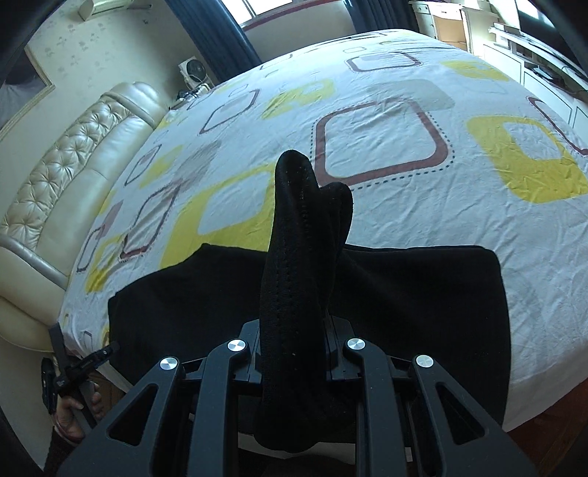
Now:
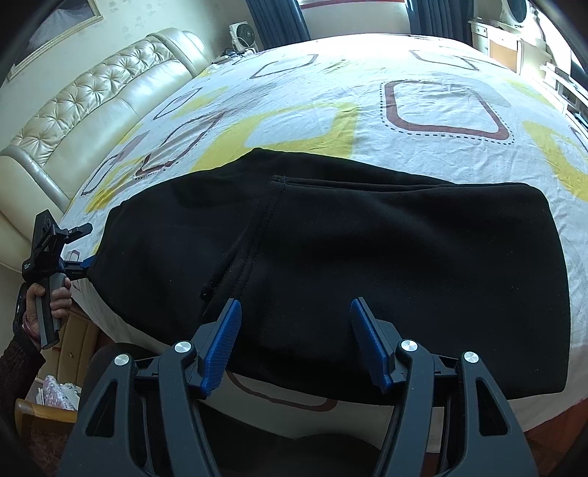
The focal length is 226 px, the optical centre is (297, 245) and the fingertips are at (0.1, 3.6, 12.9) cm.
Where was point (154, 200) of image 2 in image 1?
[139, 294]
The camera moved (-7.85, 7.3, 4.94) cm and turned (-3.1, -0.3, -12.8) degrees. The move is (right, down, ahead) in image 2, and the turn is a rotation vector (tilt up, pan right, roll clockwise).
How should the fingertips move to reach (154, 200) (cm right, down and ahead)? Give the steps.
Same point in image 1: (139, 294)
Lens distortion: too large to triangulate
Estimated depth: about 26.7 cm
Right of the camera: about -20.0 cm
Down from the camera: about -6.4 cm
From the fingertips = (right, down, depth) - fingertips = (-20.0, -6.4, 26.7) - (0.1, 3.6, 12.9) = (-20.1, -10.0, 13.8) cm
Would the fingertips close on that exact spot? no
